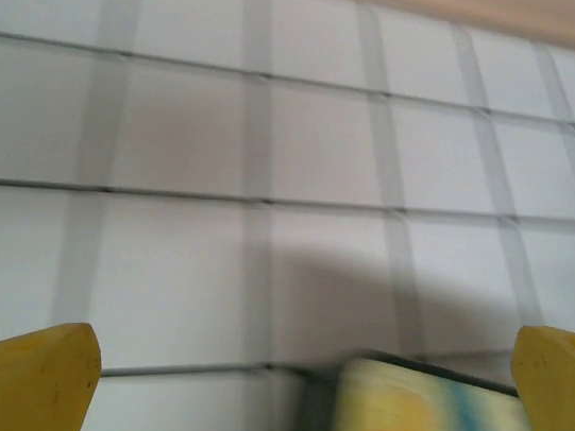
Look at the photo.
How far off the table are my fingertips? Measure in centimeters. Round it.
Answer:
The tips are 16 centimetres up.
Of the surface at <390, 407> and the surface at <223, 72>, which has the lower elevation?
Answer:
It's the surface at <223, 72>.
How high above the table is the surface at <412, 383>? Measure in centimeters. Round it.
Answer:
It's 9 centimetres up.
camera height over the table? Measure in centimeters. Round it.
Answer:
It's 25 centimetres up.
